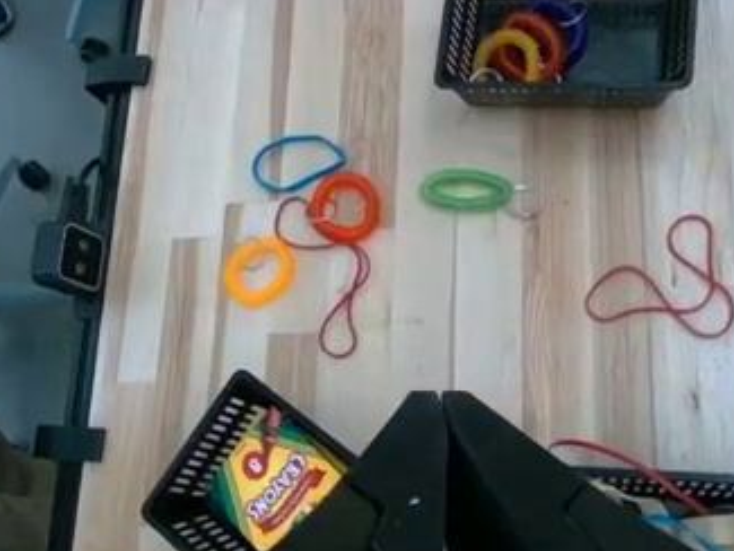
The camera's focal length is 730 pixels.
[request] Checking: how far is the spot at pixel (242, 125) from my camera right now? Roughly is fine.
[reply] 57 centimeters
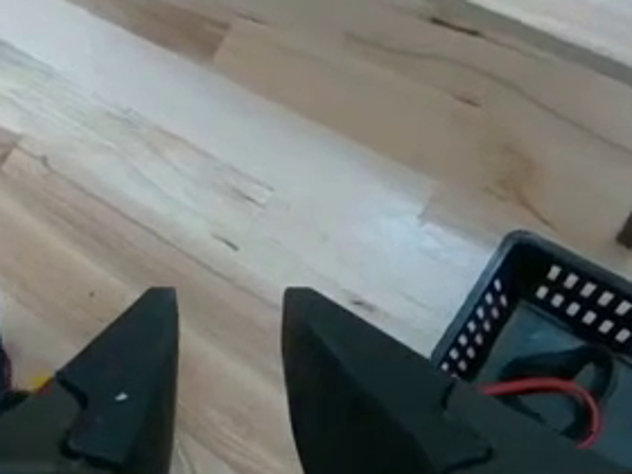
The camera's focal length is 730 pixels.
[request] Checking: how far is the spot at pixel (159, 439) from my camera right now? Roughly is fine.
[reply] 8 centimeters
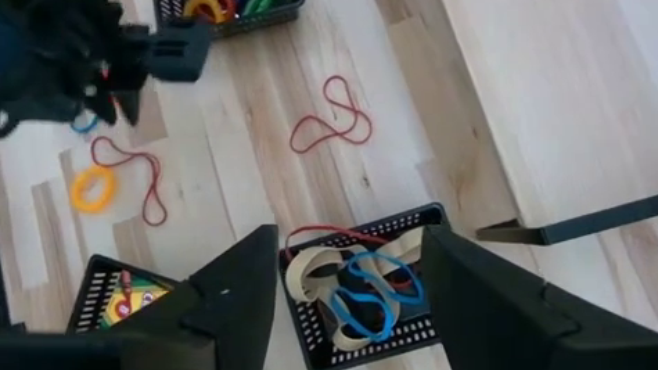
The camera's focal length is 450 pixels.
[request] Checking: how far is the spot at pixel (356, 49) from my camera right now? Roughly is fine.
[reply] 47 centimeters
